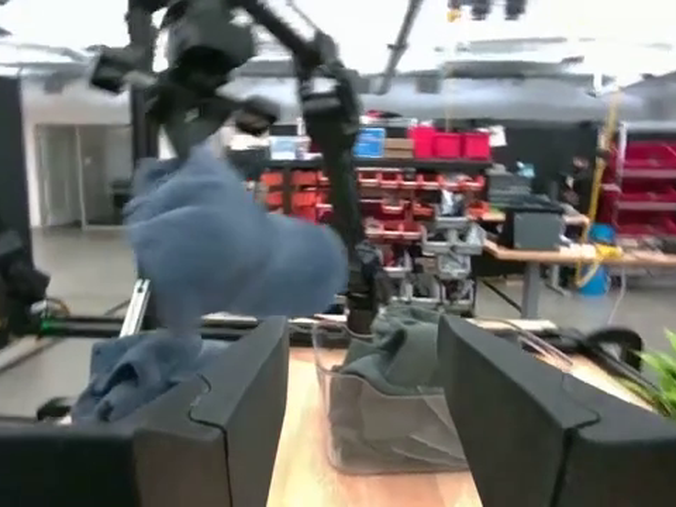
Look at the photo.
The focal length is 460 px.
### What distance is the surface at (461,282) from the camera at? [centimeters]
235.9

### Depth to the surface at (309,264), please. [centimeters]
43.8

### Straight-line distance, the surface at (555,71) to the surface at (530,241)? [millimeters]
3525

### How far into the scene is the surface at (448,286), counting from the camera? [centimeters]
238.5

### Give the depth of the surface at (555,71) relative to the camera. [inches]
195.4

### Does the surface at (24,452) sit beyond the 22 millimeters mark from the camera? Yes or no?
yes

